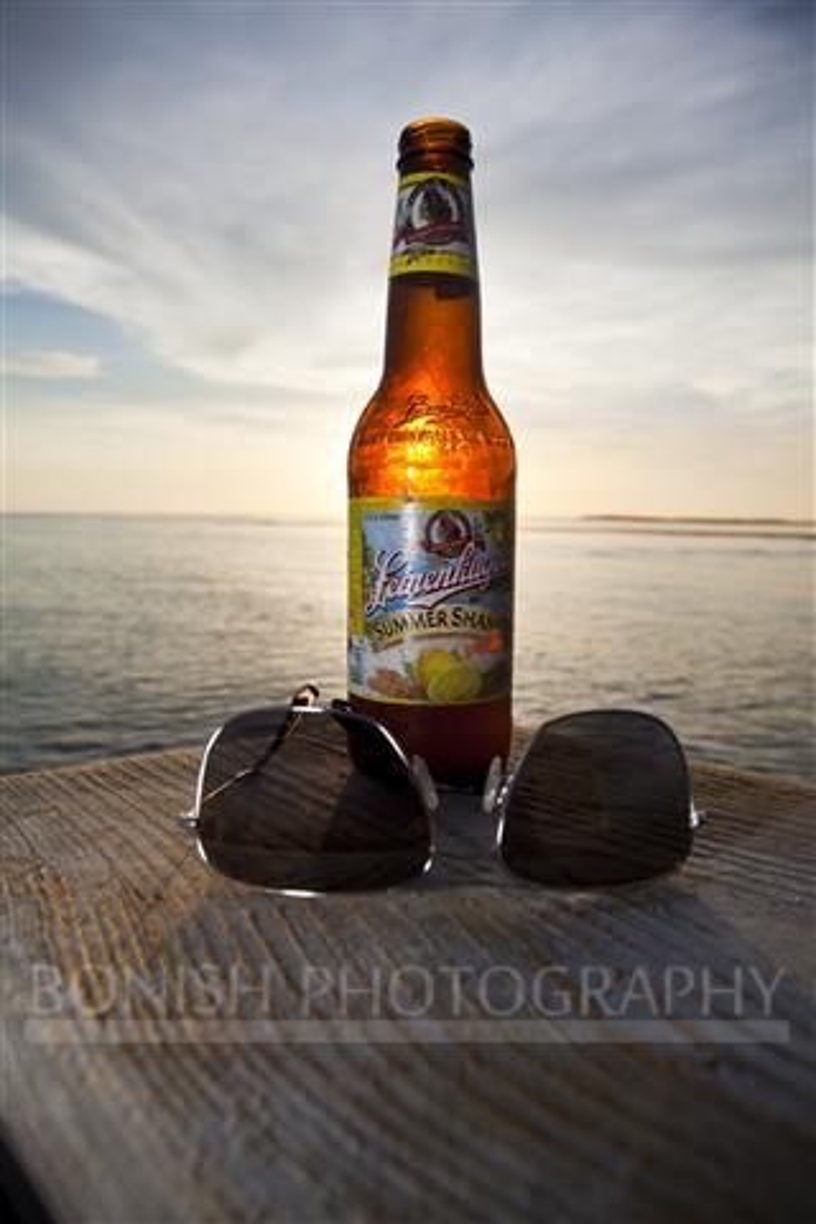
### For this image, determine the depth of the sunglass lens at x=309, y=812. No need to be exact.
31 cm or so.

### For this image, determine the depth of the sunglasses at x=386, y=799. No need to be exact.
30 cm or so.

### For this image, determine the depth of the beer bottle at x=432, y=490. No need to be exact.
39 cm or so.

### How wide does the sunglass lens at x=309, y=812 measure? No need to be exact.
It measures about 6 cm.

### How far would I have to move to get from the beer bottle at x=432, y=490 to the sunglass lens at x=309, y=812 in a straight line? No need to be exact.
Just about 13 cm.

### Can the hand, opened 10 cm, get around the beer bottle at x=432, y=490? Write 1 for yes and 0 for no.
1

